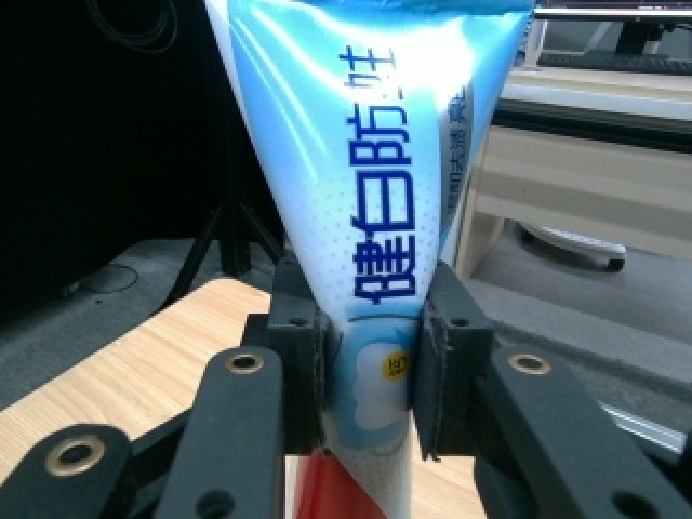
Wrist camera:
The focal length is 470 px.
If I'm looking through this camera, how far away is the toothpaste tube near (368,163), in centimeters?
~8cm

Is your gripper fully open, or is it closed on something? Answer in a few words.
Closed on something

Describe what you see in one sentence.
A dark two-fingered gripper is holding a blue and white toothpaste tube with Chinese writing above a light wooden table, with a black backdrop and a desk behind it.

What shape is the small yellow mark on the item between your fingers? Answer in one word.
Round

